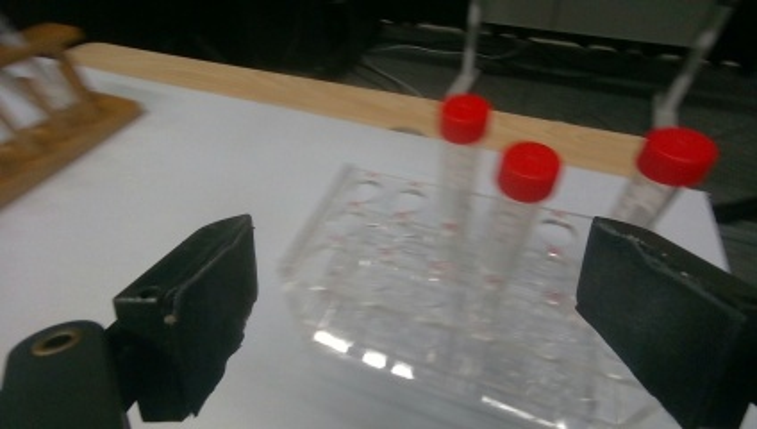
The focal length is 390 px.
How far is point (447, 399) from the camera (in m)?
0.198
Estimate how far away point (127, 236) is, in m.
0.286
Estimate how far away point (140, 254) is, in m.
0.273
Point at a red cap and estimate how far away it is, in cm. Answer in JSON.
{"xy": [677, 158], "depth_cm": 12.8}
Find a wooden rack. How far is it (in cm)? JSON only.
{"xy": [43, 147], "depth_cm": 34.0}
